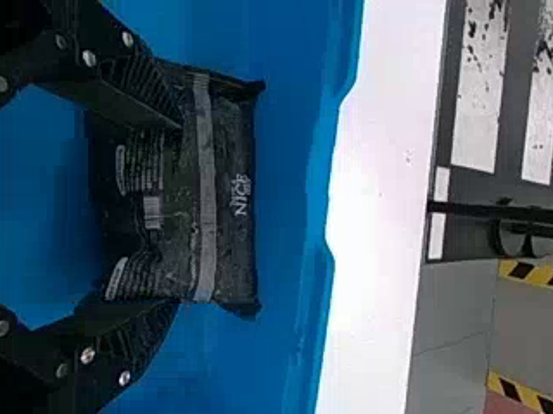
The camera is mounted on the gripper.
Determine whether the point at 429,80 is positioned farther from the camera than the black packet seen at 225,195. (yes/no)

Yes.

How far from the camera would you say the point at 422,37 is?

12.7 in.

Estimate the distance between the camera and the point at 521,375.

72.5 in.

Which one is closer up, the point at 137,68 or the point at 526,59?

The point at 137,68.

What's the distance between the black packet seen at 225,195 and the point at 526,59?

94.0 in.

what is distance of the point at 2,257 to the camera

6.9 in.

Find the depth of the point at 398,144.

12.5 in.

